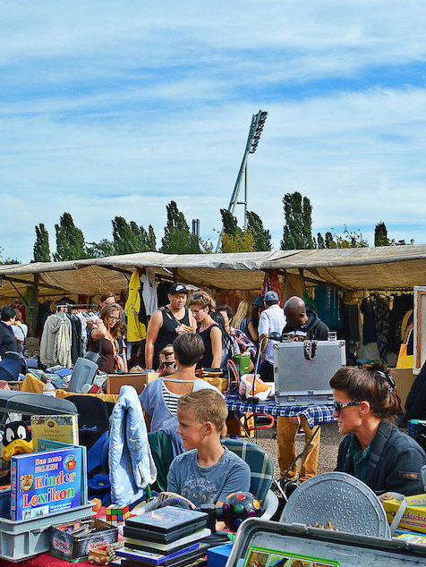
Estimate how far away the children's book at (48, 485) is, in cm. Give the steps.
Opposite edges: (40, 439), (40, 517)
Physical span: about 31.0 cm
Span in pixels = 517 - 439 = 78 px
Focal length: about 730 px
Distance = focal length * physical span / span in pixels = 730 * 31.0 / 78 = 290.1 cm
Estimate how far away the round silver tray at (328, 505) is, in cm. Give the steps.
Opposite edges: (281, 516), (390, 533)
Physical span: about 33.2 cm
Span in pixels = sqrt((390 - 281)^2 + (533 - 516)^2) = 110 px
Distance = focal length * physical span / span in pixels = 730 * 33.2 / 110 = 220.3 cm
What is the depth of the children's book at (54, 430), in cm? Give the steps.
Opposite edges: (30, 428), (78, 428)
Physical span: about 20.7 cm
Span in pixels = 78 - 30 = 48 px
Distance = focal length * physical span / span in pixels = 730 * 20.7 / 48 = 314.8 cm
